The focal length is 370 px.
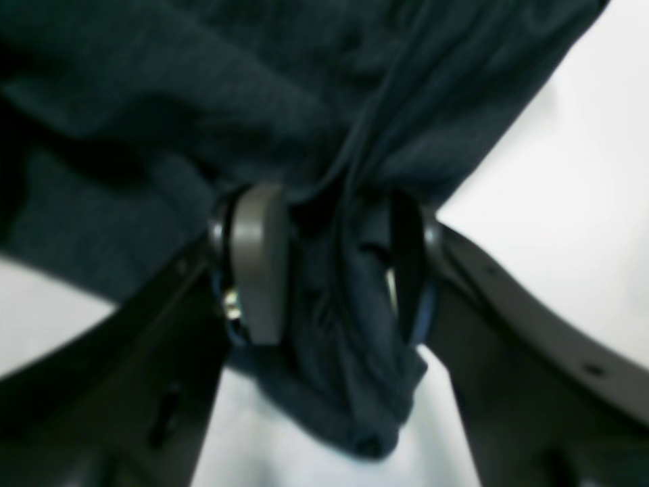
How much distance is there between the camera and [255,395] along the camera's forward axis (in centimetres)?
15.4

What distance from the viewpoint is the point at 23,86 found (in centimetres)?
11.2

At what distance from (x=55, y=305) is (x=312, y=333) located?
90 millimetres

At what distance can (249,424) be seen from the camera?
0.156m

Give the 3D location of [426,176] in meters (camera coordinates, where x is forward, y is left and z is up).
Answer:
(0.132, -0.037, 0.024)

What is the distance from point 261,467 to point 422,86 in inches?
6.56

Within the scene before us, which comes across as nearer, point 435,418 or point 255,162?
point 255,162

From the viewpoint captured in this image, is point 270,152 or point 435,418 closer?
point 270,152

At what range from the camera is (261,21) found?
12.7 centimetres

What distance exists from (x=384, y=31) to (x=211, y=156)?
0.076 m

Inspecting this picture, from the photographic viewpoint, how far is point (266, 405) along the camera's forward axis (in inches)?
6.14

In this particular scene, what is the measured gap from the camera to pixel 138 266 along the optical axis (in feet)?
0.406

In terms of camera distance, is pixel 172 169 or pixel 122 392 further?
pixel 172 169

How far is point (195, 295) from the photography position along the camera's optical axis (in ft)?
0.256

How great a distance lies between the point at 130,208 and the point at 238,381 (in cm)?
7.8

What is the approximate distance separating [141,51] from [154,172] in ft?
0.115

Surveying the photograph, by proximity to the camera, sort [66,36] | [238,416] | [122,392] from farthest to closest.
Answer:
1. [238,416]
2. [66,36]
3. [122,392]

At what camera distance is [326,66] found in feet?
0.426

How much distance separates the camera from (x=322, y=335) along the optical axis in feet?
0.439

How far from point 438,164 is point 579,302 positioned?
0.116 m

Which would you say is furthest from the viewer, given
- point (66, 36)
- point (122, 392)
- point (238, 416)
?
point (238, 416)

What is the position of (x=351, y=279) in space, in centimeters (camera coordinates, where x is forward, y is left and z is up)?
(12.9, -0.9, -1.2)

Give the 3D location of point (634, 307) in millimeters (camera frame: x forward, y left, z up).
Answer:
(189, -164, -34)
